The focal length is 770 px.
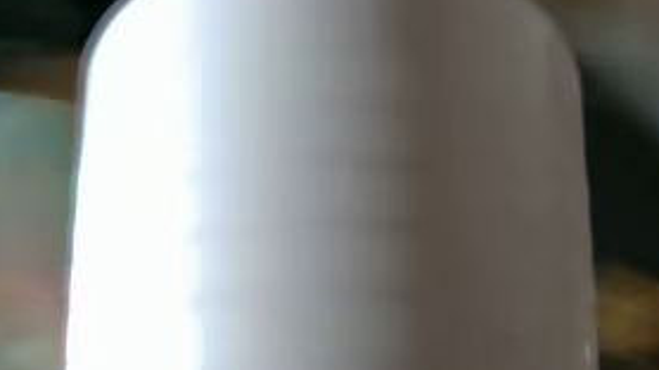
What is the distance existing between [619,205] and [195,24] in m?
0.42

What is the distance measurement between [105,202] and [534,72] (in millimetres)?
52

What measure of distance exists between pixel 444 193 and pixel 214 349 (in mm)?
28

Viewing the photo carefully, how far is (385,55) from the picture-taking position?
0.273ft

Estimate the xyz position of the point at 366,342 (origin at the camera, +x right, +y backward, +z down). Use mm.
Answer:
(4, -72, 15)

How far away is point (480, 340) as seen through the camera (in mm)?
76

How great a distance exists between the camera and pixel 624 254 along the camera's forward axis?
435 millimetres

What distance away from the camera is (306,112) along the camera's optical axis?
0.08 metres

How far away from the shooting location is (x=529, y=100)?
0.296 feet

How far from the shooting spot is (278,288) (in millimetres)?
74

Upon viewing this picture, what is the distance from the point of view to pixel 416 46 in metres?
0.08

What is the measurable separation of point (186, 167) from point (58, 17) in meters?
0.14

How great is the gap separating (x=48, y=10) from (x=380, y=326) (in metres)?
0.16

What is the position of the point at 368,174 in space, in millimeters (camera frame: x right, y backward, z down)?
(4, -78, -1)

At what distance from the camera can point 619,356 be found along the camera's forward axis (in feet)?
1.31

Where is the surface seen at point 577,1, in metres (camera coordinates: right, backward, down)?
(0.187, -0.589, -0.137)

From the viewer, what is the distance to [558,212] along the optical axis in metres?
0.09
